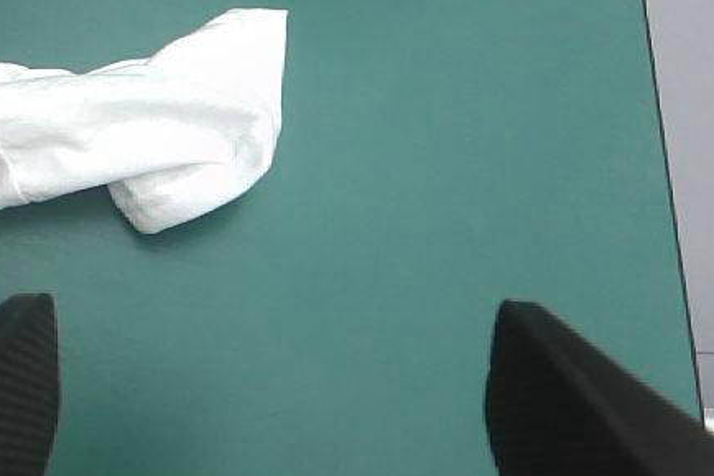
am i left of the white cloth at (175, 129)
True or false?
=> false
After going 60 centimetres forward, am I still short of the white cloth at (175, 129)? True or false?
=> false
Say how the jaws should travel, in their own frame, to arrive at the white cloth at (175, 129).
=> left by 4.5 centimetres, down by 5.6 centimetres, forward by 25.6 centimetres
